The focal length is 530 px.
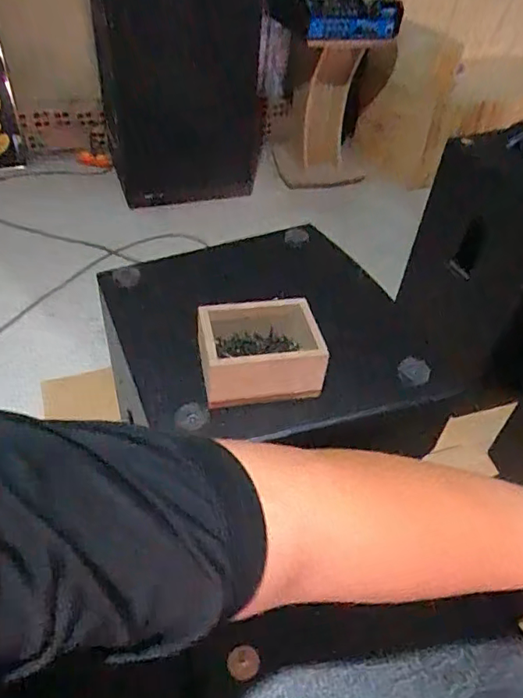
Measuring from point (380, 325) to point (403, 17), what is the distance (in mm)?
1270

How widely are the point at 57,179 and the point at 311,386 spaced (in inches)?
63.12

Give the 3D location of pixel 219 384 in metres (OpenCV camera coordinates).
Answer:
(-0.048, 0.040, 0.603)

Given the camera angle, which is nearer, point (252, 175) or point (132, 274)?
point (132, 274)

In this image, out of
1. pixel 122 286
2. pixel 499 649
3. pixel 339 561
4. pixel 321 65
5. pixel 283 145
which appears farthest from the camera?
pixel 283 145

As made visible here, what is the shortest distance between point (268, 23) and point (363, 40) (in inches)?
13.79

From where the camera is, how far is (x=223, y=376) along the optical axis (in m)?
0.594

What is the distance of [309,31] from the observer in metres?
1.661

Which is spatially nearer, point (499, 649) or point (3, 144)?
point (499, 649)

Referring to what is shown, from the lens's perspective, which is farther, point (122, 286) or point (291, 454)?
point (122, 286)

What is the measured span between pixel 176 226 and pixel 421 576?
2047 mm

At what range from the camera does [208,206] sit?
2254 mm

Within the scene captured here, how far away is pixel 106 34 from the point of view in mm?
1625

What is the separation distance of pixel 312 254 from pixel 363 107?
4.923 ft

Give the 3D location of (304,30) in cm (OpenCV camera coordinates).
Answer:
(14.0, -103.2, 171.6)

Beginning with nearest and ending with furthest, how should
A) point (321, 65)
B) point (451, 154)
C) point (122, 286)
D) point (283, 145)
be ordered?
point (122, 286) → point (451, 154) → point (321, 65) → point (283, 145)

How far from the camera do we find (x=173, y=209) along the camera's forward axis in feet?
7.074

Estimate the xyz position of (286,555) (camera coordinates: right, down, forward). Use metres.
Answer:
(0.013, 0.105, 0.269)

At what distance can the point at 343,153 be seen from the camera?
2.375 metres

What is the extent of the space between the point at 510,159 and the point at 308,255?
2.150ft

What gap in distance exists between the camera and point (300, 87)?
82.33 inches

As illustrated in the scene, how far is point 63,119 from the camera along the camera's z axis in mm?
1905

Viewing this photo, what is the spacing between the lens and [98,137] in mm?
1975
